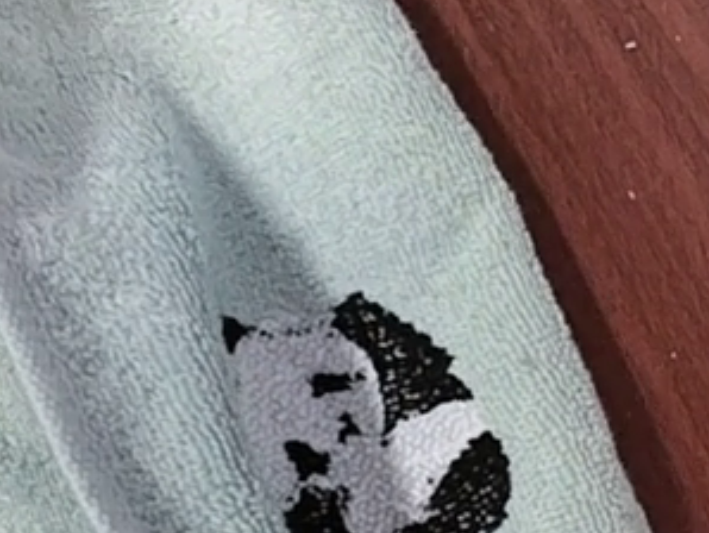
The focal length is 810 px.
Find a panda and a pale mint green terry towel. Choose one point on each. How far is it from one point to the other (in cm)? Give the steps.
Panda: pixel (374, 453), depth ~ 14.5 cm
Pale mint green terry towel: pixel (191, 251), depth ~ 14.2 cm
Gap in the image plane ~ 4.9 cm
Depth gap = 14.5 - 14.2 = 0.3 cm
Distance = sqrt(gap in the image plane**2 + depth gap**2) = sqrt(4.9**2 + 0.3**2) = 4.9 cm
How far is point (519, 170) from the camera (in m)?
0.17
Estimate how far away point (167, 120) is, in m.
0.15
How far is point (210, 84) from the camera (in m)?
0.15
